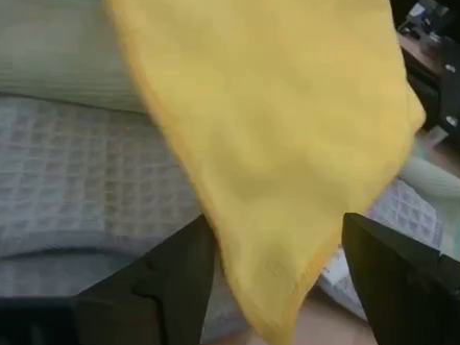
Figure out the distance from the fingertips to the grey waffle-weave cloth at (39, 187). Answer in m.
Roughly 0.08 meters
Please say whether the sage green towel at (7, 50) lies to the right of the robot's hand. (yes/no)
No
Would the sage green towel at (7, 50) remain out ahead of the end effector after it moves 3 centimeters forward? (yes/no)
Yes
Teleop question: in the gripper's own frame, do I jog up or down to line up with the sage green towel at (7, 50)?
Up
